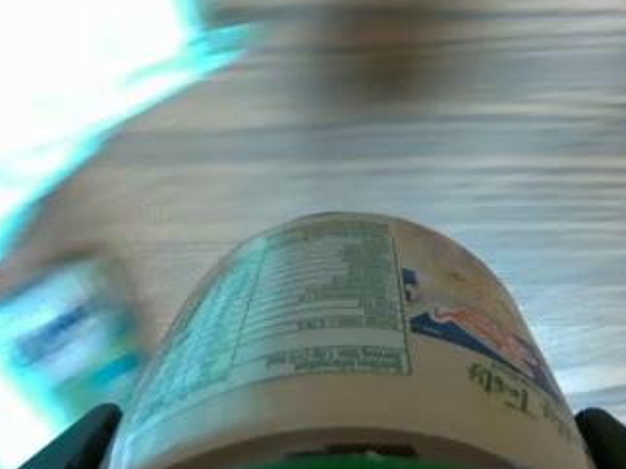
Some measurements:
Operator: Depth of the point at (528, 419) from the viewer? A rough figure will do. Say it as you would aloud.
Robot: seventy millimetres
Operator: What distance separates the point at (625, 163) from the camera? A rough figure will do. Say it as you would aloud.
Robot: one hundred seventy-five millimetres
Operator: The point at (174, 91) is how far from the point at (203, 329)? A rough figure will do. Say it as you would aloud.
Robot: one hundred seventeen millimetres
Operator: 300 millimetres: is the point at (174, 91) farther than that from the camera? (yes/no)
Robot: no
